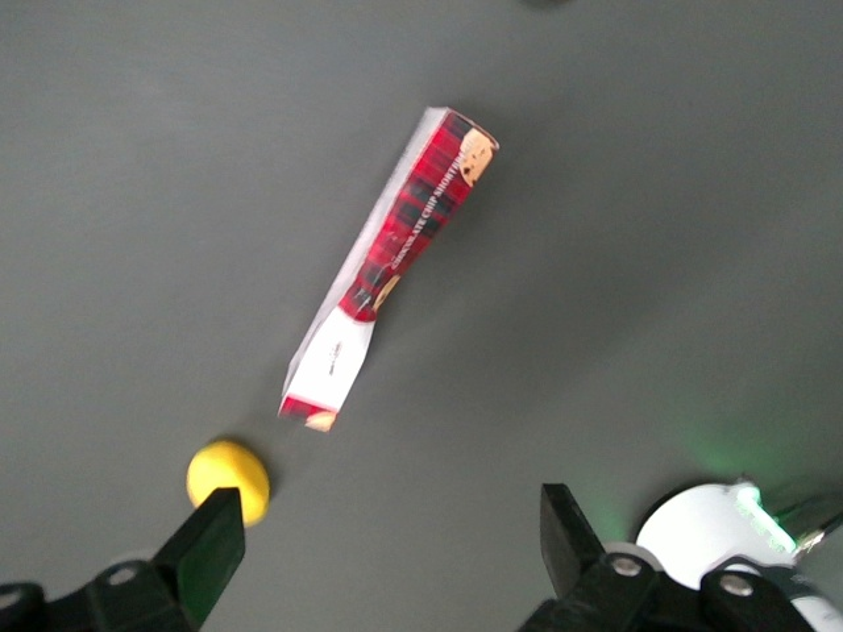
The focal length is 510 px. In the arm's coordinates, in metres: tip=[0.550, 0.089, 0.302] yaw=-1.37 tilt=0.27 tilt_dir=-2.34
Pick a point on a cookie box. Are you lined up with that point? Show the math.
Cookie box: at (397, 257)
Going straight down, the gripper lands at: (357, 274)
Gap right in the picture ~ 0.028 m
Gap up in the picture ~ 0.015 m
Picture right, in the arm's axes = (cos(yaw), sin(yaw)) = (cos(-1.37), sin(-1.37)) = (0.199, -0.980)
Picture up, in the arm's axes = (-sin(yaw), cos(yaw)) = (0.980, 0.199)
Move = gap right * picture right + gap up * picture up = 0.028 * (0.199, -0.980) + 0.015 * (0.980, 0.199) = (0.020, -0.024) m
Goal = tip + move = (0.550, 0.089) + (0.020, -0.024) = (0.570, 0.065) m
Length of the move = sqrt(0.020**2 + (-0.024)**2) = 0.031 m
Lined up (within 0.02 m)? 0.031 >= 0.02, so no
